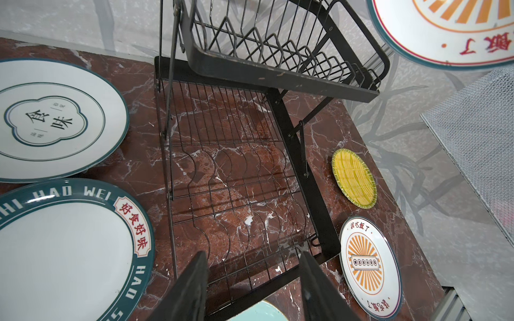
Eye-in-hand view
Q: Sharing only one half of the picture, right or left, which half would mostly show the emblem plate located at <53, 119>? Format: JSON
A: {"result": "left"}
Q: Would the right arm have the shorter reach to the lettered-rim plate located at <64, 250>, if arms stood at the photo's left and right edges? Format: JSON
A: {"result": "no"}
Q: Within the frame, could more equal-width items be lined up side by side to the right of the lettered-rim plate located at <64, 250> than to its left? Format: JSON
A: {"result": "yes"}
